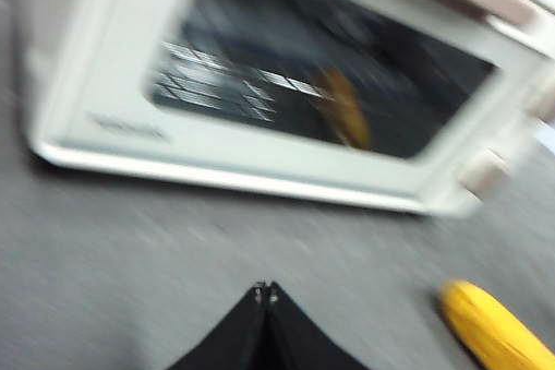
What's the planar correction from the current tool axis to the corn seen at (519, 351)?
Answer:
16.1 cm right, 13.2 cm down
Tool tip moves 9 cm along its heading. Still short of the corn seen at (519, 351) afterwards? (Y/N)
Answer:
Y
